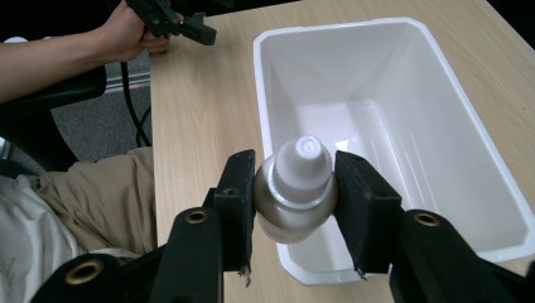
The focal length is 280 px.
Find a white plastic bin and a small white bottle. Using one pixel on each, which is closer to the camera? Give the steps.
White plastic bin: pixel (358, 87), depth ≈ 35.8 cm
Small white bottle: pixel (294, 187), depth ≈ 8.1 cm
Depths: 8.1 < 35.8
Closer to the camera: small white bottle
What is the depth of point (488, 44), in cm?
42.9
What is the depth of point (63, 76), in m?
0.396
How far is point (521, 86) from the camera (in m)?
0.392
